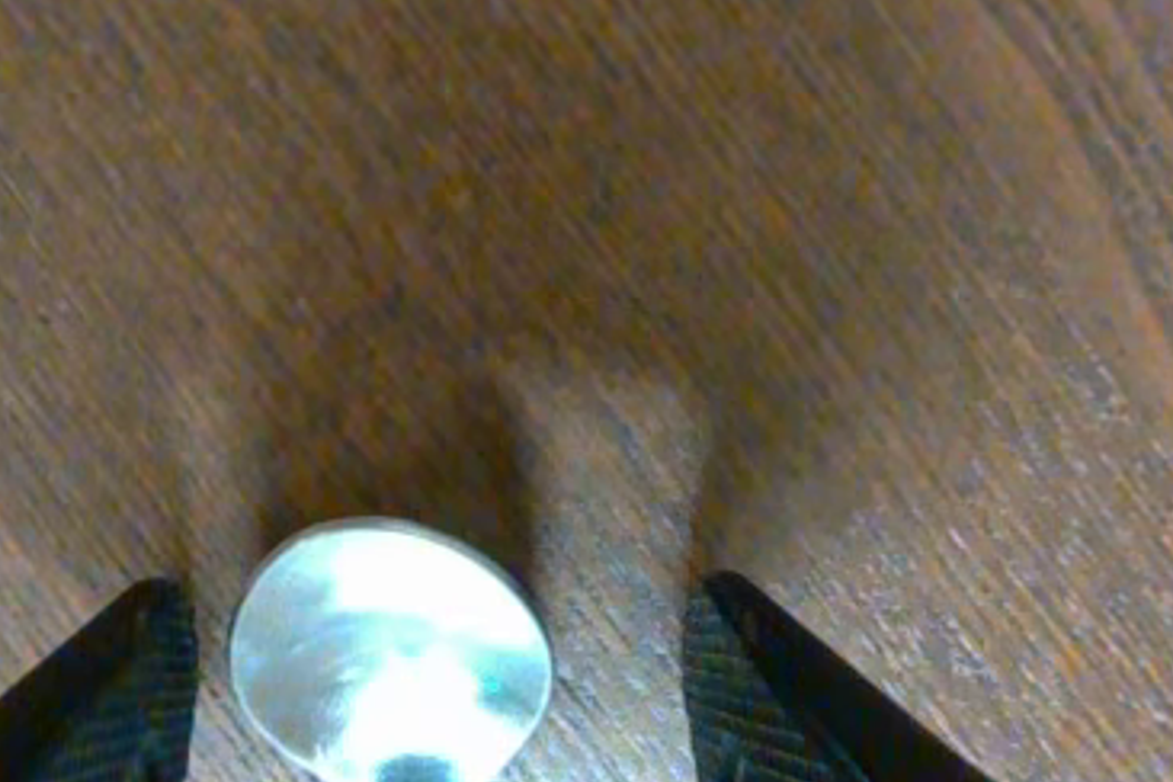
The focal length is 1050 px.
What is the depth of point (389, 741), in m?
0.092
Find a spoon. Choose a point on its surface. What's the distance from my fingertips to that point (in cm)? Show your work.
Where the fingertips would meet: at (438, 630), depth ≈ 9.5 cm
Spoon: at (392, 655), depth ≈ 9.0 cm
Ahead = object depth - fingertip depth = 9.0 - 9.5 = -0.5 cm
Right of the fingertips ≈ -0.4 cm
Down from the fingertips ≈ 0.1 cm
Straight-line distance = √(ahead² + right² + down²) = √((-0.5)² + (-0.4)² + 0.1²) = 0.6 cm
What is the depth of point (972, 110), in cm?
9.3
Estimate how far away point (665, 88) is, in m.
0.093
